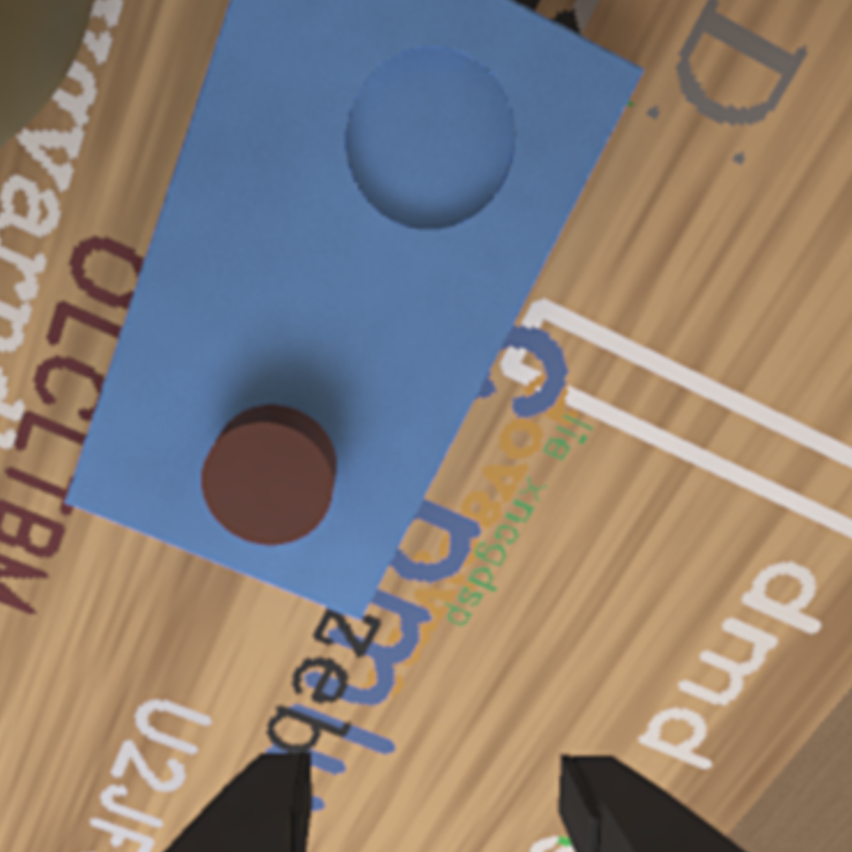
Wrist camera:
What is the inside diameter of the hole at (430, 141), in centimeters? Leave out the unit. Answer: 3.1
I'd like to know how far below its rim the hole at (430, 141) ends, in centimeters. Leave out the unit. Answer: 0.3
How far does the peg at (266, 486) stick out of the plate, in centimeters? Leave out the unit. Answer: 1.2
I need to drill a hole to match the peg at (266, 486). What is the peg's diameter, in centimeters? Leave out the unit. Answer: 2.6
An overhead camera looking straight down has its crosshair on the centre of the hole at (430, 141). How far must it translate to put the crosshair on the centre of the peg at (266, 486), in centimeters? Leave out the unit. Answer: 7.0
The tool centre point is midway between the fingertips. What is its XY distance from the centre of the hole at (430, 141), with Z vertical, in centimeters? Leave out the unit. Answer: 8.3
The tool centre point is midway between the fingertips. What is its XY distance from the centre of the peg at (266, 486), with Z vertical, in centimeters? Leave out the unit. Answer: 3.8
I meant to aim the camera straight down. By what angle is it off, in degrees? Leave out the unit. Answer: 19
